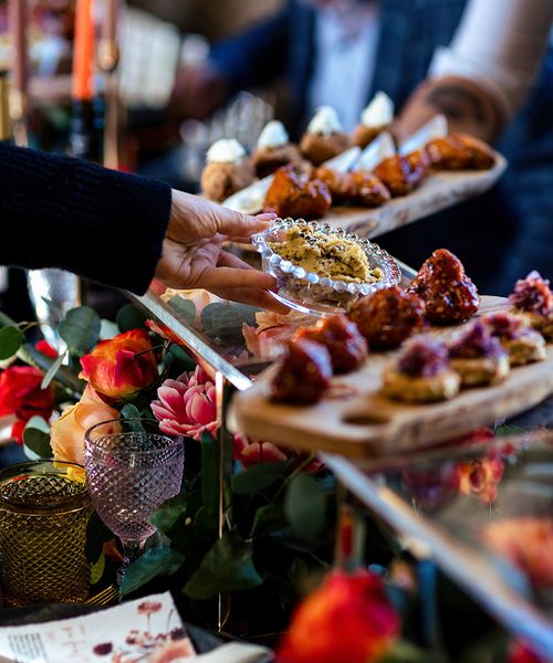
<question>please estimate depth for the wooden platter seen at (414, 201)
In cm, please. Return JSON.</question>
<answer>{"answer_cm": 154.6}</answer>
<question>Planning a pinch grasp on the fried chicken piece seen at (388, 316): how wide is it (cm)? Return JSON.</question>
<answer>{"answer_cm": 5.3}</answer>
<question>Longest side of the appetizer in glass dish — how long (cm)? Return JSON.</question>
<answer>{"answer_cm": 12.3}</answer>
